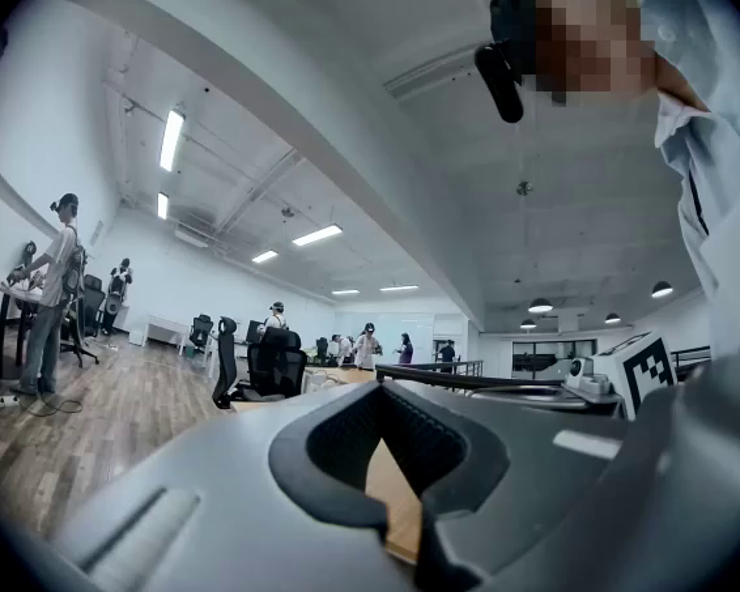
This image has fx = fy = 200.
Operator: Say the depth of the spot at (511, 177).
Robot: 2.08 metres
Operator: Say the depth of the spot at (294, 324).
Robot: 6.18 metres
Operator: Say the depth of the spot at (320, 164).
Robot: 1.06 metres
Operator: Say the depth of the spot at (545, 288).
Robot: 4.32 metres
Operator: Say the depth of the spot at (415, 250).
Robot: 1.97 metres
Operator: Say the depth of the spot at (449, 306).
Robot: 5.45 metres
